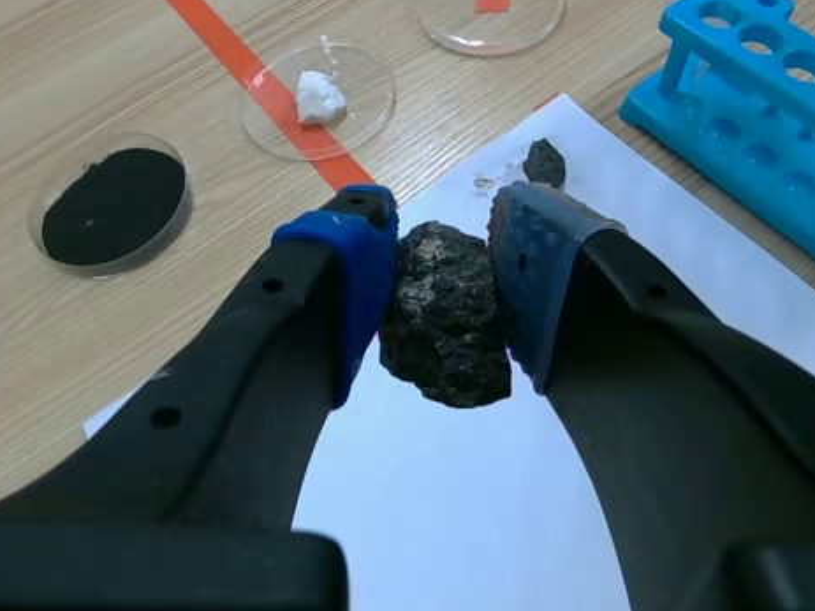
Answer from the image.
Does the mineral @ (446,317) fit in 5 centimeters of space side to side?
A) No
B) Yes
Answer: B)
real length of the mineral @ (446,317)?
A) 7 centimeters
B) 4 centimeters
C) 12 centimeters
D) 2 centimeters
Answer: B)
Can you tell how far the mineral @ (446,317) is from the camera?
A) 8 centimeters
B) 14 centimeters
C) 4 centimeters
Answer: B)
